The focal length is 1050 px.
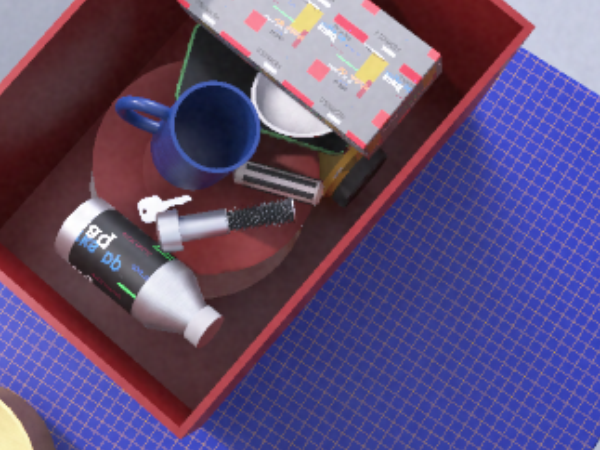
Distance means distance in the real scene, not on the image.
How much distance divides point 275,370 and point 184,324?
186 mm

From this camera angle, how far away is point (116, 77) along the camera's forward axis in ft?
3.018

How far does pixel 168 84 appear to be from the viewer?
872 millimetres

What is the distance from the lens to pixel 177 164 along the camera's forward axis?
2.500 ft

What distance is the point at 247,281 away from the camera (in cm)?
92.0

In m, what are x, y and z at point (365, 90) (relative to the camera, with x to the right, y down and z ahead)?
(0.047, -0.097, 0.770)

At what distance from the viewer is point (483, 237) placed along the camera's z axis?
95.5cm

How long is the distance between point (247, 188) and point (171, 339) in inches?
6.43

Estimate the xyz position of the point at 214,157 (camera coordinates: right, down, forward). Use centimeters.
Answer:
(-6.7, -5.3, 83.1)

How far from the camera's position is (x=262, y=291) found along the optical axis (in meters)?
0.939

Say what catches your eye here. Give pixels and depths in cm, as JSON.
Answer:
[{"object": "bolt", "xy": [218, 222], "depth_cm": 77.1}, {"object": "bottle", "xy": [136, 272], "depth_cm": 76.5}]

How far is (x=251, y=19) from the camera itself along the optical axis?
79.2cm

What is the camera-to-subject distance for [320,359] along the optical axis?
934 millimetres
